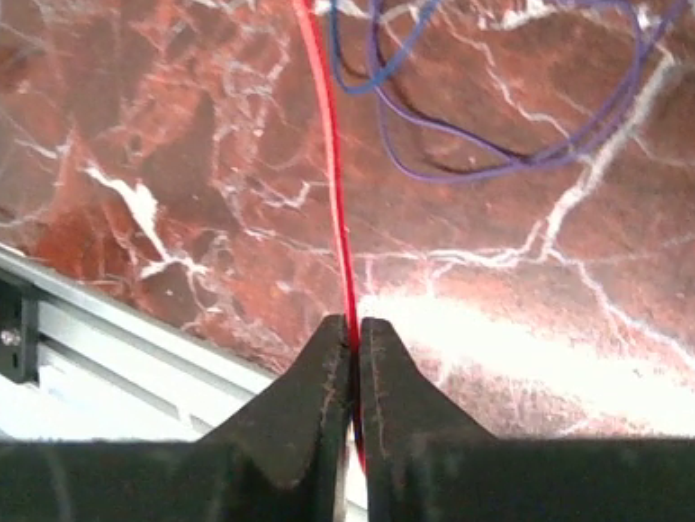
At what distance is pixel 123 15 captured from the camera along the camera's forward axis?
0.377m

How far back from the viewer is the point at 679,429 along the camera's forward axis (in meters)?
0.237

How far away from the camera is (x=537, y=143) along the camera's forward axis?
25.3 cm

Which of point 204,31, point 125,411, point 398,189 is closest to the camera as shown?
point 398,189

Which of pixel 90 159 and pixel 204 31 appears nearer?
pixel 204 31

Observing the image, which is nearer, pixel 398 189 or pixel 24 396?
pixel 398 189

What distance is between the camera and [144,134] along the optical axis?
1.247ft

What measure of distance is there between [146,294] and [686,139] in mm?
288

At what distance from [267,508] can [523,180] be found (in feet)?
0.755

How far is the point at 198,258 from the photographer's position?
368mm

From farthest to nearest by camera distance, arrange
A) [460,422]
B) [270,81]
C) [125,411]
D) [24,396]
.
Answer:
[24,396] > [125,411] > [270,81] > [460,422]

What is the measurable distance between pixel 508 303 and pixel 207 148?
6.75 inches

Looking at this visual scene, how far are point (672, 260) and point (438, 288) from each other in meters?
0.090

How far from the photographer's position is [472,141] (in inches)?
10.54

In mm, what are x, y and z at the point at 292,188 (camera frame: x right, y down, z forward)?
(-25, -33, 324)

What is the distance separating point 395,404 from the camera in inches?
3.71

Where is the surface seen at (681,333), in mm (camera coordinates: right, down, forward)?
(111, 24, 233)

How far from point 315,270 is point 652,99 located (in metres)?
0.159

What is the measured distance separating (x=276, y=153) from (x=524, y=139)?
12.1 centimetres

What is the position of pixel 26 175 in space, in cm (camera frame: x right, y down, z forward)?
(-20.6, -5.5, 45.4)

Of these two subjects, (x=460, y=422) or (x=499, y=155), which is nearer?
(x=460, y=422)

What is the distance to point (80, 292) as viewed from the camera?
0.435 metres

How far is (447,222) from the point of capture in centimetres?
27.9
